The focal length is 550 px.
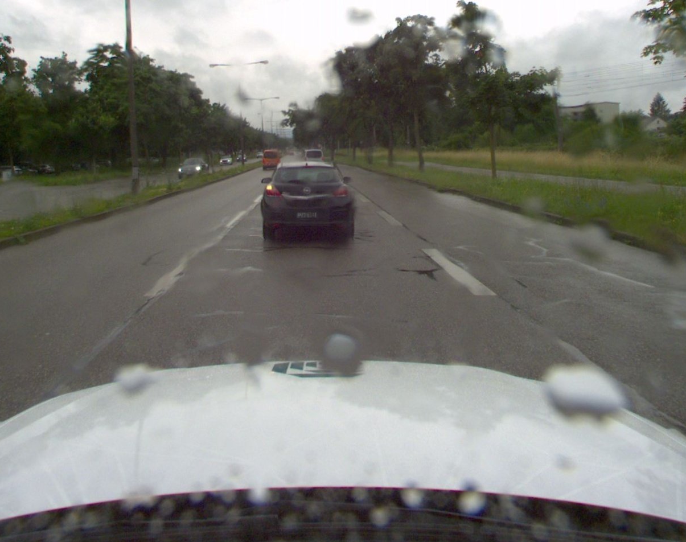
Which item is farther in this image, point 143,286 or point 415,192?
point 415,192

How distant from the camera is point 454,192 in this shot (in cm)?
2069

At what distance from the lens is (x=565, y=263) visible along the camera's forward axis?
25.9 feet

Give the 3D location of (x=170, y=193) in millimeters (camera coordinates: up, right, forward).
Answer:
(2849, -6598, 20457)

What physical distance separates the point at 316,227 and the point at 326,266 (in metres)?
1.09

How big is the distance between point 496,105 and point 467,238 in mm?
10270

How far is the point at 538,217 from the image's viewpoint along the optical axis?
1331 centimetres

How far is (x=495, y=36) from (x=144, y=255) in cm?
1715

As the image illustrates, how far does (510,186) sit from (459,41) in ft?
19.0

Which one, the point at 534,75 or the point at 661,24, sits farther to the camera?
the point at 534,75

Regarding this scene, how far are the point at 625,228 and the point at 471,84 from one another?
12159mm

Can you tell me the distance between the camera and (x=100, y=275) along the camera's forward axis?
7329 mm

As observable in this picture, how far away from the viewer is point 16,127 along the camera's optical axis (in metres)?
50.9

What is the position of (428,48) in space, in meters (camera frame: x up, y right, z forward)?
(12.98, 5.06, 31.33)

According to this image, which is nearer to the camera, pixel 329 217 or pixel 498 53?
pixel 329 217

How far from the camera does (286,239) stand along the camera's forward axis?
358 inches

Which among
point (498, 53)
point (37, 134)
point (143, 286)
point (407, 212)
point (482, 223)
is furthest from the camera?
point (37, 134)

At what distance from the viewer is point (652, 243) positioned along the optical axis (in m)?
9.12

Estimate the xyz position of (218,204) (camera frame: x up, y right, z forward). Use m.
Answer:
(2.12, -4.04, 17.54)

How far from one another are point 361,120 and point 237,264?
50.3 metres

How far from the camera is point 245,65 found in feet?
162

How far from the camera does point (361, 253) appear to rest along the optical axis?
847 cm

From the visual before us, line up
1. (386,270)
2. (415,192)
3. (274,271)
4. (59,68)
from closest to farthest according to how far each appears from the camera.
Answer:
(386,270)
(274,271)
(415,192)
(59,68)
